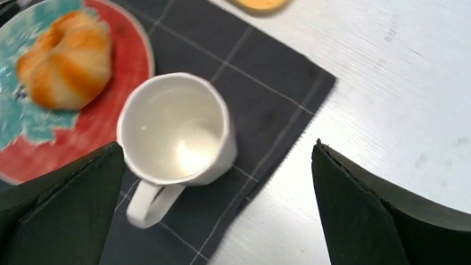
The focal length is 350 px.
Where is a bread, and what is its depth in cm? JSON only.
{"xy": [64, 71], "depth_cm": 34.0}
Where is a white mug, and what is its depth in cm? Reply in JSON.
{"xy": [175, 128], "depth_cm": 32.9}
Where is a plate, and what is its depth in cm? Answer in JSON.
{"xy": [22, 142], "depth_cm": 37.7}
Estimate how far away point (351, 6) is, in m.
0.38
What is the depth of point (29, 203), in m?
0.08
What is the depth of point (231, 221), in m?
0.33
